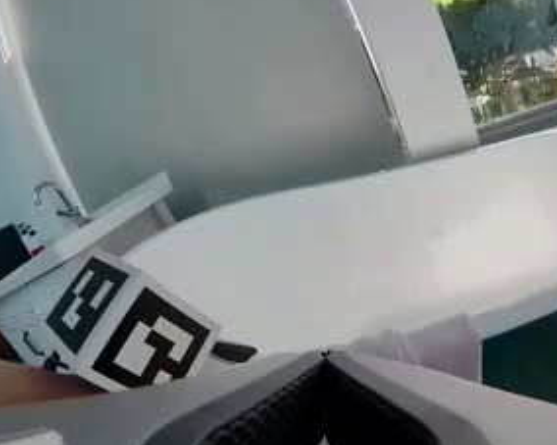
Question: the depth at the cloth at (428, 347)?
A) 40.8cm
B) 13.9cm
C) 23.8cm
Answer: C

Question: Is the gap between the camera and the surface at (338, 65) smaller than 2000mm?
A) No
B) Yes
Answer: B

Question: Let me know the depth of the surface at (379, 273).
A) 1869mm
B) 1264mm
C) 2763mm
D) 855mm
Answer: D

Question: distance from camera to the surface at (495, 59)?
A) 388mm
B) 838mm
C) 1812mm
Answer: B

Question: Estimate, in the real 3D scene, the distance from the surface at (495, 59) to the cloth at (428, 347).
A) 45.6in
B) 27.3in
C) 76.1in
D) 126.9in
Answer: A

